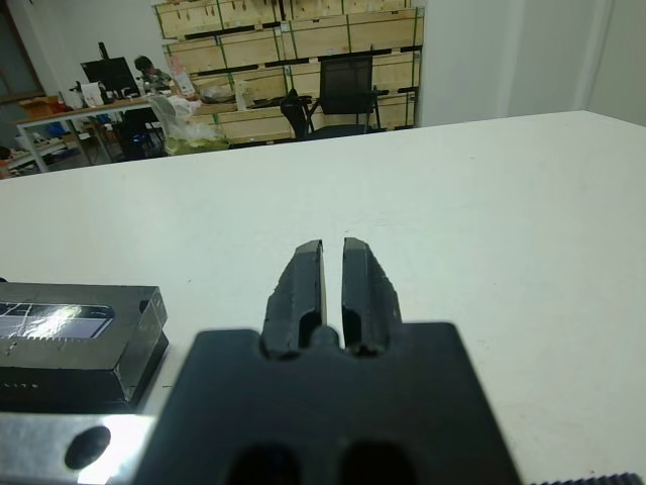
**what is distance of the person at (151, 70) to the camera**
About 3.16 m from the camera.

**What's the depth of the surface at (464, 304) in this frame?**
Approximately 0.19 m.

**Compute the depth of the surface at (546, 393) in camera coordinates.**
Roughly 0.14 m from the viewpoint.

